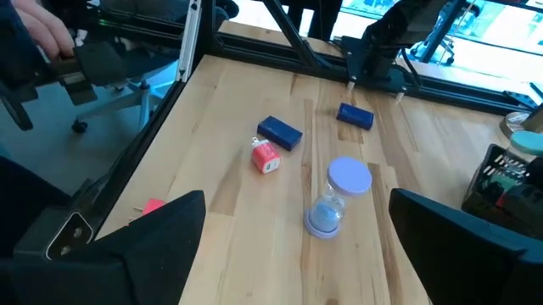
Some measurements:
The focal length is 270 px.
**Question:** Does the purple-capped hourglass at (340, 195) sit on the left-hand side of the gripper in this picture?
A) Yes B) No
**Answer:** B

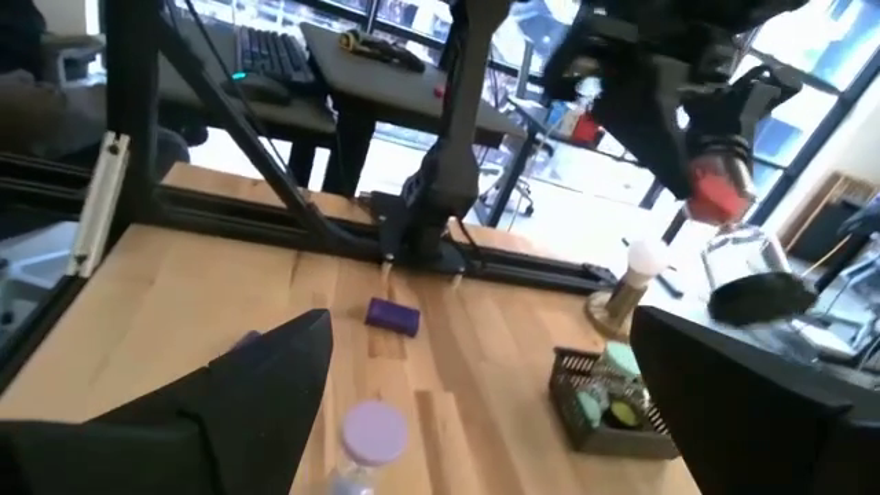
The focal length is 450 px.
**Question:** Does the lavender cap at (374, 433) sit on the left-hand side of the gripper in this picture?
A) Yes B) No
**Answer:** A

